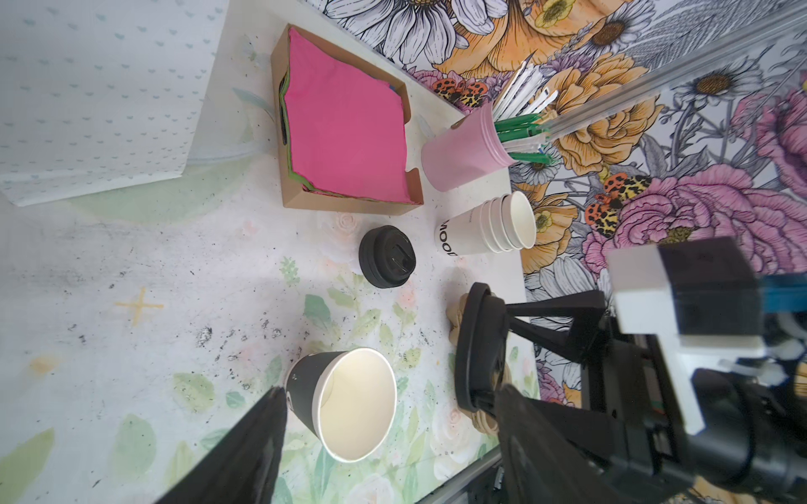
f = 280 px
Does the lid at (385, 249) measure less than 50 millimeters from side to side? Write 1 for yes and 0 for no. 0
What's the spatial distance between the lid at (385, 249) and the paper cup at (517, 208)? 216 millimeters
